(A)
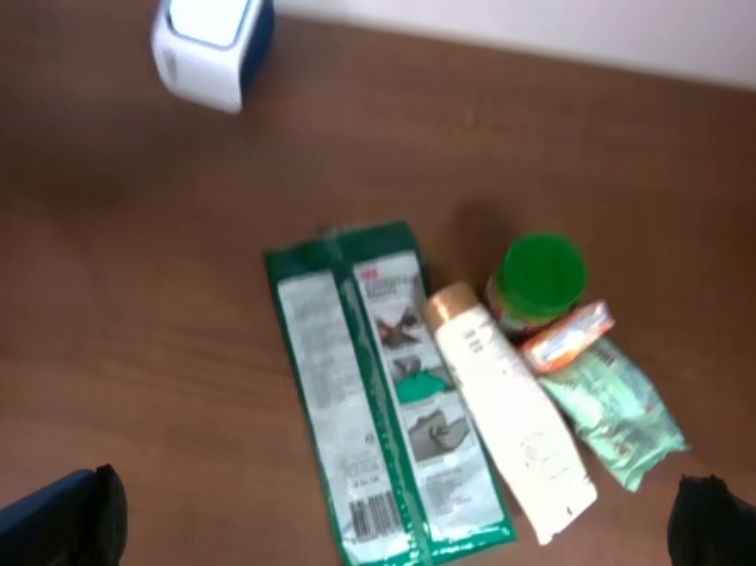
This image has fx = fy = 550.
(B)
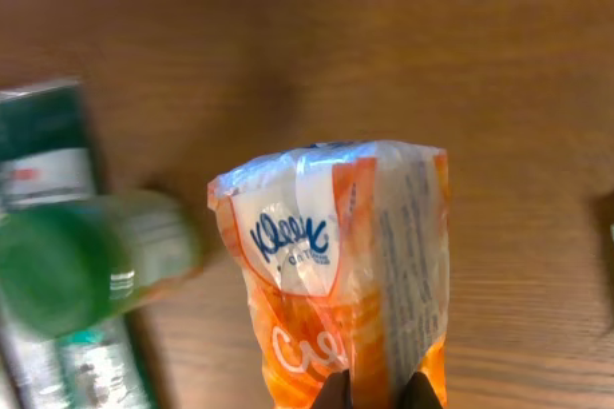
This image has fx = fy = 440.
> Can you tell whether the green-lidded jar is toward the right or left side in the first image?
Right.
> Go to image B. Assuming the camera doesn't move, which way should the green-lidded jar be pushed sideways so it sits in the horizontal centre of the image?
Right.
